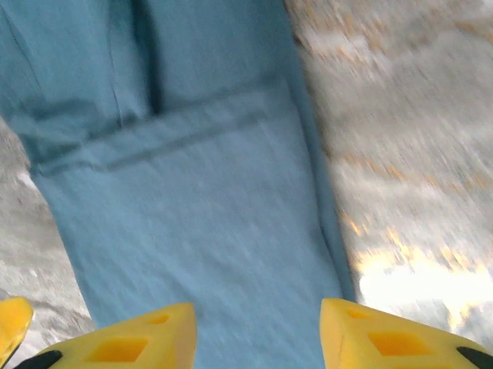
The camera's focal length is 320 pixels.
With 20 centimetres more along my pointing direction, would I still be short of the cloth at pixel 159,115? Nope.
If the jaws kept going straight ahead, would they pass within 3 centimetres of the cloth at pixel 159,115? Nope.
